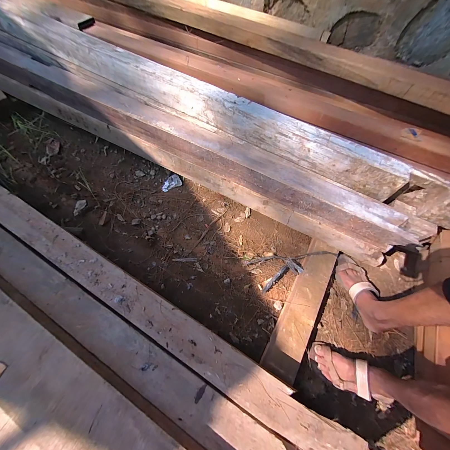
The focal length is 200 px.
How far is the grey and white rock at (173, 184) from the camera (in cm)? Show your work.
Edges: (161, 188), (182, 180)
Actual size ≈ 10.8 cm
Apparent size = √((182 - 161)² + (188 - 180)²) = 22 px
Distance = focal length × actual size / apparent size = 200 × 10.8 / 22 = 98.2 cm
